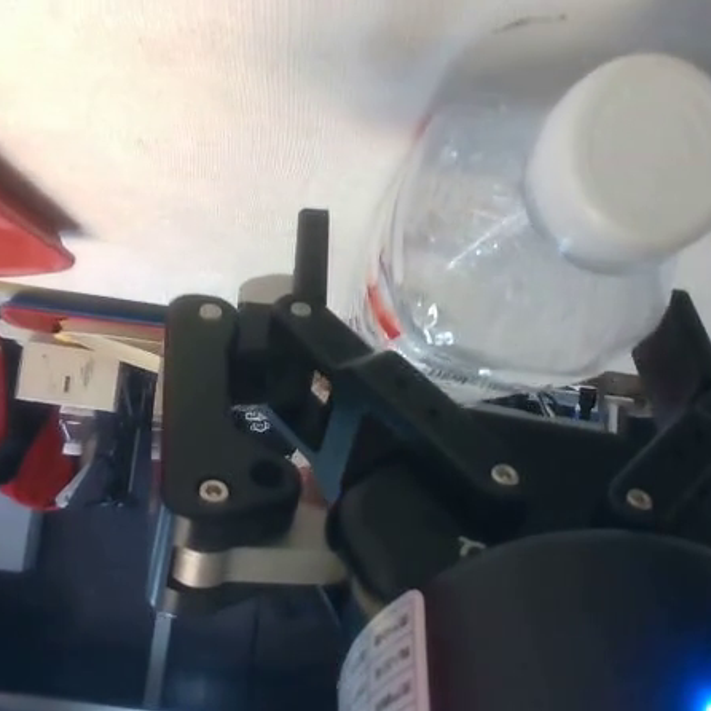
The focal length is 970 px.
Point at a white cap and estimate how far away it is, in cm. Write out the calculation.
Pixel: (635, 168)
Edges: (577, 85), (696, 238)
Size in pixels = sqrt((696 - 577)^2 + (238 - 85)^2) = 194 px
Physical size: about 3.2 cm
Depth = focal length * physical size / size in pixels = 970 * 3.2 / 194 = 16.0 cm
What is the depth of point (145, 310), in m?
1.28
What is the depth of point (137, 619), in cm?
442.9
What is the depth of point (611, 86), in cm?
15.7
